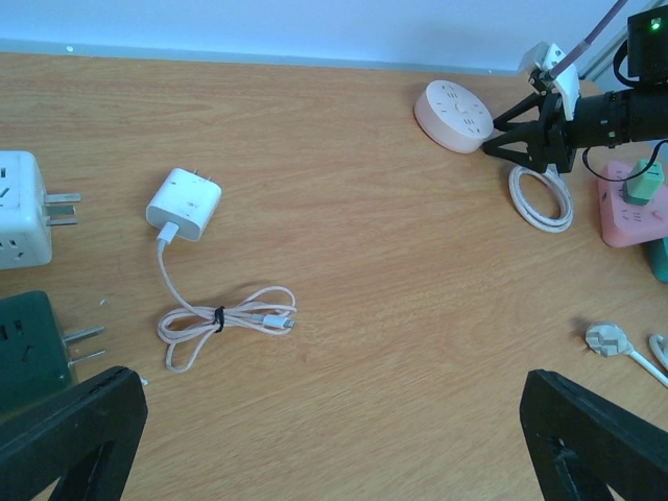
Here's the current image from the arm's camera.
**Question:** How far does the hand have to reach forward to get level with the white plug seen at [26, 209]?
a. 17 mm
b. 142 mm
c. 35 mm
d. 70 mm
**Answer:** b. 142 mm

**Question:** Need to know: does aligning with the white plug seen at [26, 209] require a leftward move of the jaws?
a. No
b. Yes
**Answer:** b. Yes

